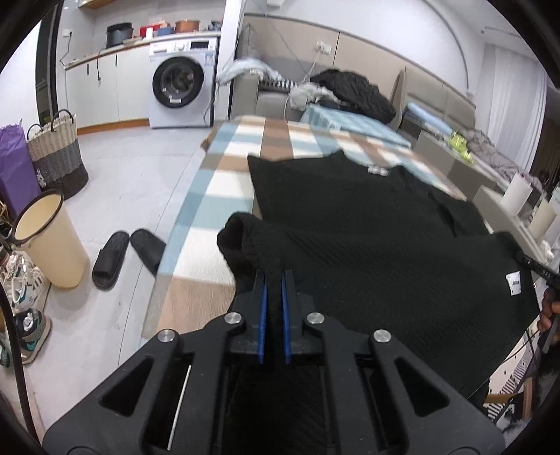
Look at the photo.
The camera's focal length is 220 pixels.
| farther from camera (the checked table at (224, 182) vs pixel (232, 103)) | Pixel (232, 103). |
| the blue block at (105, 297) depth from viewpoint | No blue block in view. |
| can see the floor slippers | Y. |
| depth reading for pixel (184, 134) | 1900 millimetres. |
